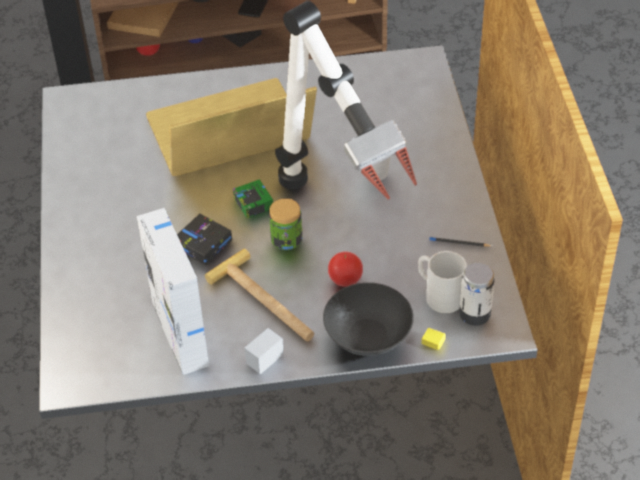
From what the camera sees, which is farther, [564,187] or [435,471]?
[435,471]

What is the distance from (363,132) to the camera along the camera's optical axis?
2835 millimetres

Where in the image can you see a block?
(433, 338)

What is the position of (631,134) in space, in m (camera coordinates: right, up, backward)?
(1.054, 0.357, -4.547)

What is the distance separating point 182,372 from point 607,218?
0.917 metres

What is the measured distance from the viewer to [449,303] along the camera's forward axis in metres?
2.860

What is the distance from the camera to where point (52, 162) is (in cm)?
323.0

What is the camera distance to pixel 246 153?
3.213m

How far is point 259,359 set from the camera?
2751mm

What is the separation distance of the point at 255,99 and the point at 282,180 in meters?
0.309

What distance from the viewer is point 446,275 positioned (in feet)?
9.550

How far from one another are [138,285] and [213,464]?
907mm

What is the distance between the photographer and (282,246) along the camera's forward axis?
9.855 feet

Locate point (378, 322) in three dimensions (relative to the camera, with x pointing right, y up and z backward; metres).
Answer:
(0.125, -0.176, -2.865)

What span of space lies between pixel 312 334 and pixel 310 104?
0.586 m

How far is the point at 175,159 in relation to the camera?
311.8 centimetres

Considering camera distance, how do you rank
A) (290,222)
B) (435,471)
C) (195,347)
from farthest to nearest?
(435,471) → (290,222) → (195,347)

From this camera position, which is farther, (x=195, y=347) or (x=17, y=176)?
(x=17, y=176)

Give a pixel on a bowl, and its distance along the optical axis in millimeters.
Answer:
(368, 318), 2873 millimeters
